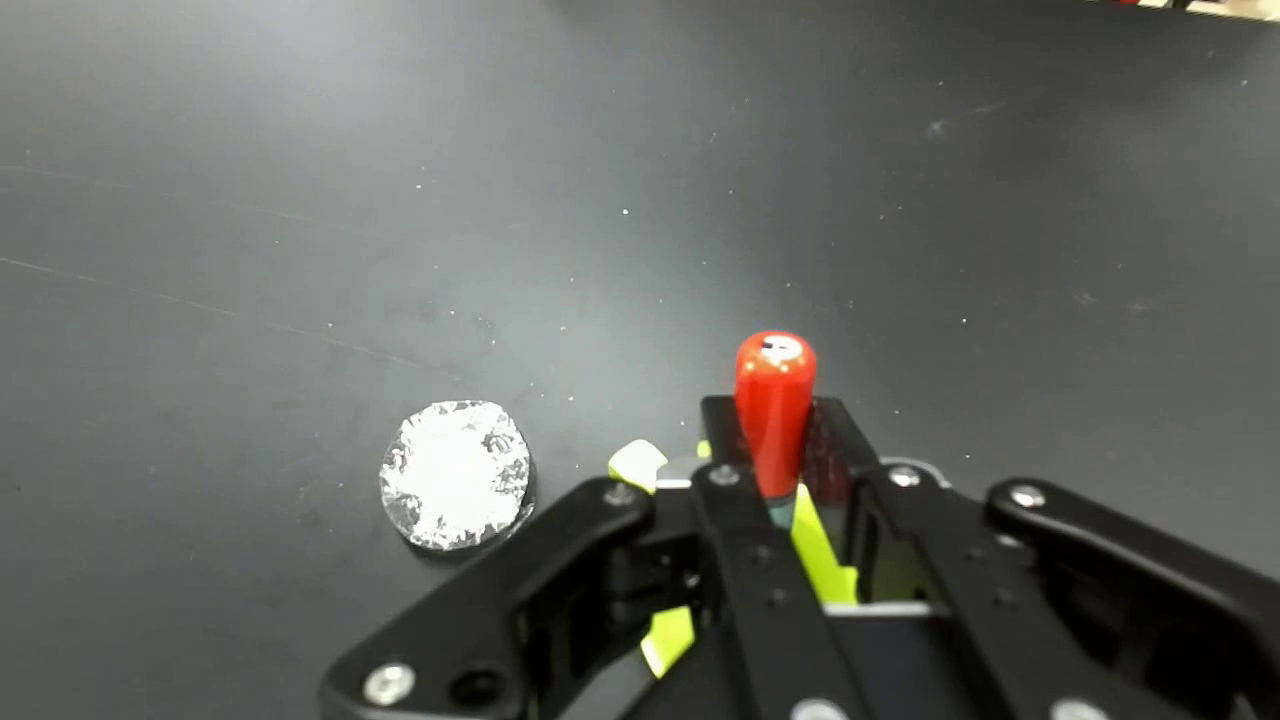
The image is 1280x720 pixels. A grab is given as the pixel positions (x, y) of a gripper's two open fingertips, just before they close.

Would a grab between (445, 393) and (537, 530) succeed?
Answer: Yes

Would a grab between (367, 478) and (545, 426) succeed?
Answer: Yes

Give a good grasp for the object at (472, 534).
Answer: [[393, 549], [526, 410]]

